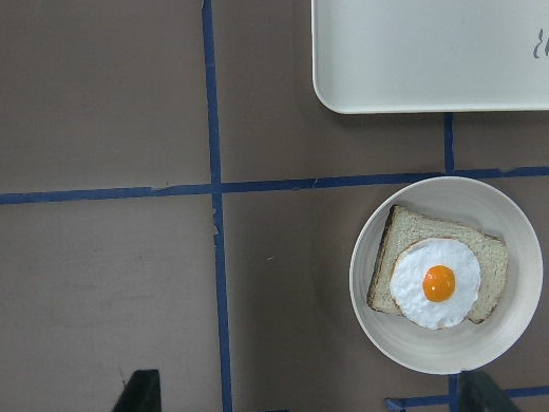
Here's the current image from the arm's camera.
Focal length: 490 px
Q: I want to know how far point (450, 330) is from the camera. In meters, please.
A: 0.512 m
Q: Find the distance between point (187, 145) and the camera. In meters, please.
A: 0.481 m
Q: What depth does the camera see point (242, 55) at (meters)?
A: 0.480 m
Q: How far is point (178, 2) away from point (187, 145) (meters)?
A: 0.137 m
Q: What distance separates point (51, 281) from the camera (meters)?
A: 0.477 m
